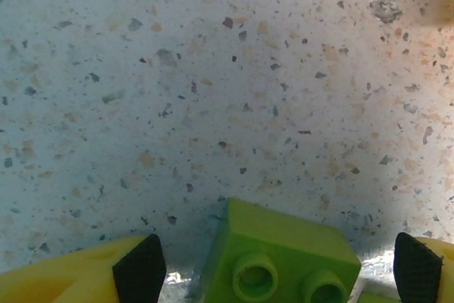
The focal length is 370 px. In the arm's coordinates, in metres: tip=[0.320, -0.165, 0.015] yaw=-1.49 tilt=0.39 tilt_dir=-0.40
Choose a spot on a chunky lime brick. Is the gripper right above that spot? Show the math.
Chunky lime brick: at (276, 266)
Where the gripper would land: (278, 254)
Error right in the image ≈ -0.004 m
Error up in the image ≈ 0.004 m
Image right, in the arm's axes = (cos(yaw), sin(yaw)) = (cos(-1.49), sin(-1.49)) = (0.081, -0.997)
Image up, in the arm's axes = (-sin(yaw), cos(yaw)) = (0.997, 0.081)
Move = error right * image right + error up * image up = -0.004 * (0.081, -0.997) + 0.004 * (0.997, 0.081) = (0.004, 0.004) m
Target = tip + move = (0.320, -0.165) + (0.004, 0.004) = (0.324, -0.161) m
Length of the move = sqrt(0.004^2 + 0.004^2) = 0.006 m
Lined up (within 0.02 m)? 0.006 < 0.02, so yes
